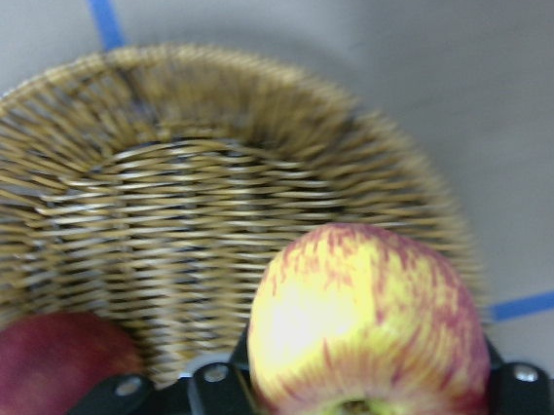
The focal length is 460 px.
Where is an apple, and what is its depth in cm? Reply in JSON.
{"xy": [364, 321], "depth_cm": 10.3}
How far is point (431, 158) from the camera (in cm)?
22.0
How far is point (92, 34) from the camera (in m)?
0.212
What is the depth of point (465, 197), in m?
0.224
